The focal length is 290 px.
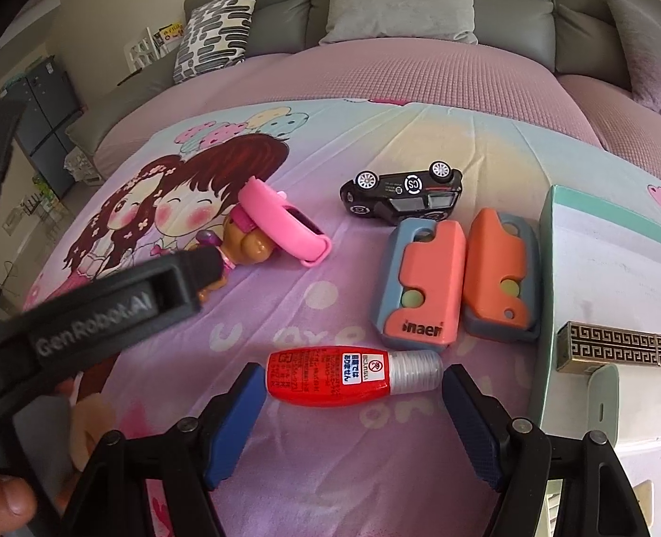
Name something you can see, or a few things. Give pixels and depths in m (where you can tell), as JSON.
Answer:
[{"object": "brass box", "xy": [614, 346]}, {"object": "black toy car", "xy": [403, 190], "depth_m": 0.156}, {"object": "white tray", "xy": [628, 287]}, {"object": "red bottle", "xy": [346, 375], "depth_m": 0.112}]

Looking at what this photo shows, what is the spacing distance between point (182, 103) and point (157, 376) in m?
0.795

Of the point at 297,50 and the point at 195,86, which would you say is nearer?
the point at 195,86

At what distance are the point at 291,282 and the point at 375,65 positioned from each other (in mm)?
441

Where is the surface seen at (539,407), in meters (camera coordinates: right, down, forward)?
(0.078, 0.051, 0.078)

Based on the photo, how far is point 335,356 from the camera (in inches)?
4.65

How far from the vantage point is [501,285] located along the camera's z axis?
0.389 ft

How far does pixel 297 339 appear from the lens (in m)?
0.147

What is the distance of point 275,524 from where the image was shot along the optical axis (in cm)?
9.2

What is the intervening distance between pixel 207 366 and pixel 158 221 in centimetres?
17.2

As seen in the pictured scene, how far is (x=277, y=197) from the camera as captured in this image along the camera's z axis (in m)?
0.153

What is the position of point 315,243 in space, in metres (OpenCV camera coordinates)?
(-0.008, -0.014, 0.158)

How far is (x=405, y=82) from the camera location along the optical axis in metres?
0.344

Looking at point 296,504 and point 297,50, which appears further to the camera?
point 297,50

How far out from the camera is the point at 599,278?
4.57 inches

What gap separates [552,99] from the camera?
0.288 meters

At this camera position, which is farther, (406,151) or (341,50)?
(341,50)

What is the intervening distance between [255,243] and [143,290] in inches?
3.53
